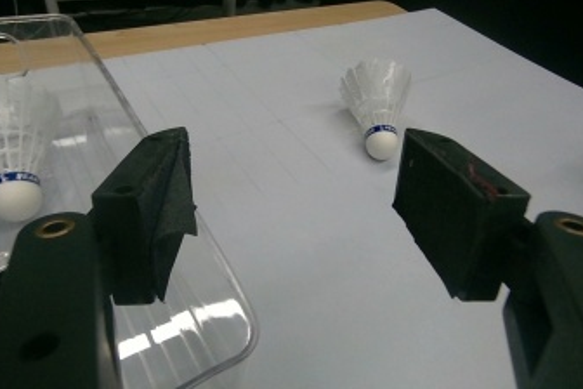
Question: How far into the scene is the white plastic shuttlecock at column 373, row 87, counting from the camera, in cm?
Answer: 31.1 cm.

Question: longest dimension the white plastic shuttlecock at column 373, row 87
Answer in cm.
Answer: 7.1 cm.

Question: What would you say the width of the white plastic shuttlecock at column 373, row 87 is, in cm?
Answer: 4.6 cm.

